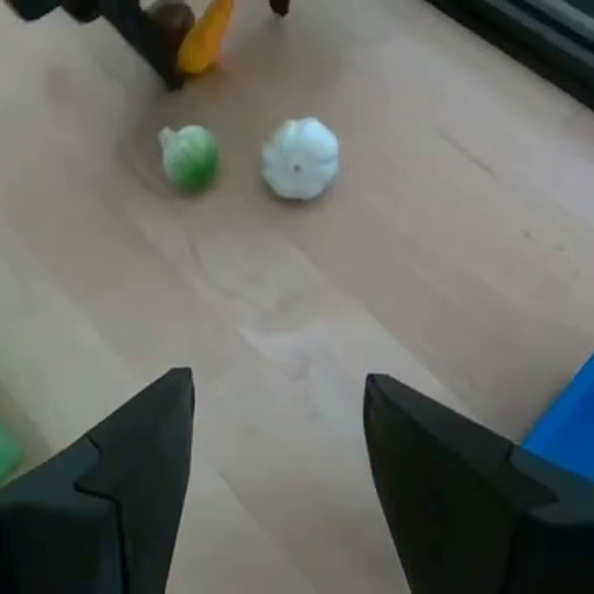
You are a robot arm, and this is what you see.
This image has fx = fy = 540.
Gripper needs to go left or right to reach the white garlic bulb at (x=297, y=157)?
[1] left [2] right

2

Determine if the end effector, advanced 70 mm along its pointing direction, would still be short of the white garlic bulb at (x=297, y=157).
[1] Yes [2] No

1

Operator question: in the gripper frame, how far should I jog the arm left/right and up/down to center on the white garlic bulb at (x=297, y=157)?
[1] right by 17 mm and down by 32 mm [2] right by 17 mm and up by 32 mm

2

